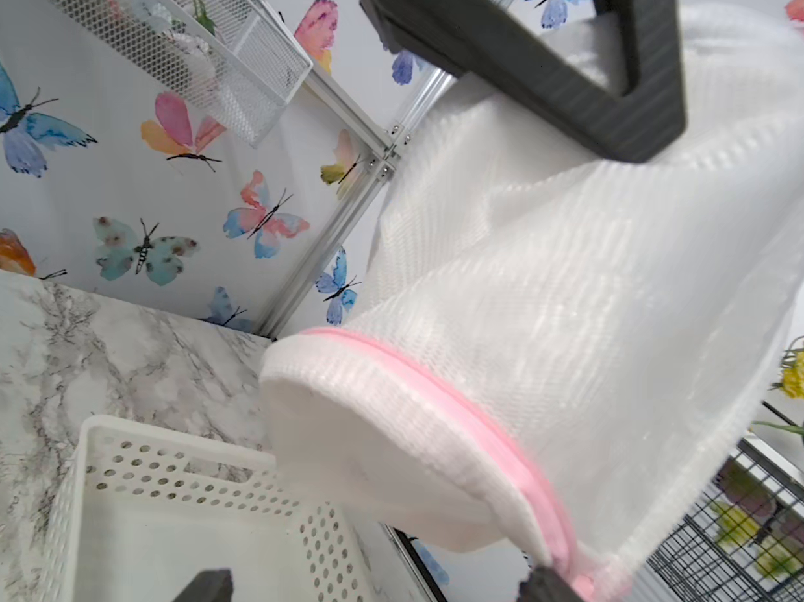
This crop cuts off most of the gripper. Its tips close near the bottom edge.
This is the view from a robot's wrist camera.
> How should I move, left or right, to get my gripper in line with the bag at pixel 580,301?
right
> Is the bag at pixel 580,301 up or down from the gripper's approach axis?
up
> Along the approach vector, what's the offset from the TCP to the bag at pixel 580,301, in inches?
approx. 1.0 in
